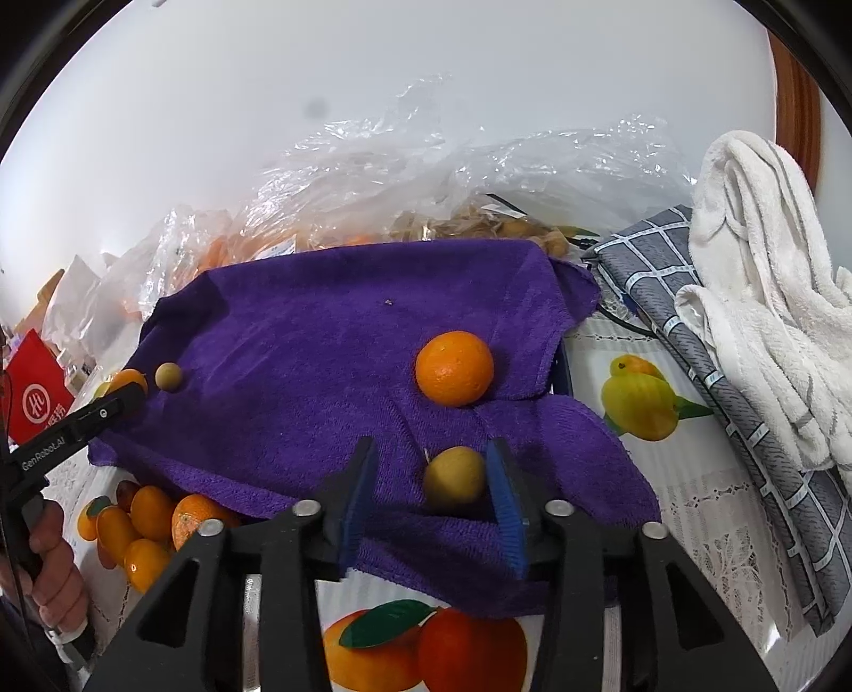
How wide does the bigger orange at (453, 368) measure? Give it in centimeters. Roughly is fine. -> around 4 cm
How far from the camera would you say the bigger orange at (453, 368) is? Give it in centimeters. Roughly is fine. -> around 15 cm
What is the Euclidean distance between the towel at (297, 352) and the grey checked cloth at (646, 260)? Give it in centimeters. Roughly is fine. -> around 26 cm
